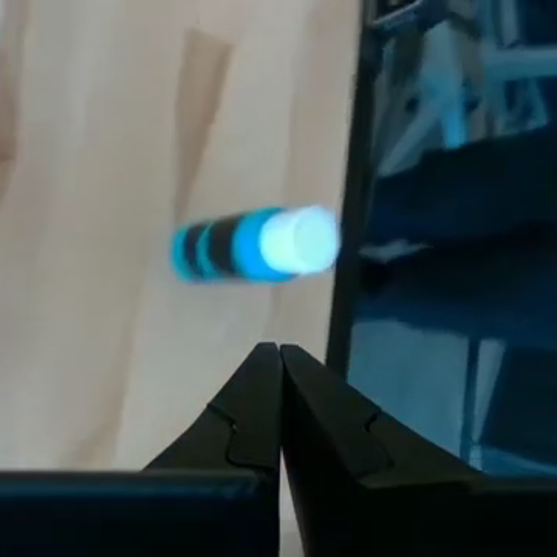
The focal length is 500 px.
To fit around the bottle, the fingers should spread 3.2cm.
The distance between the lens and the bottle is 21.4cm.
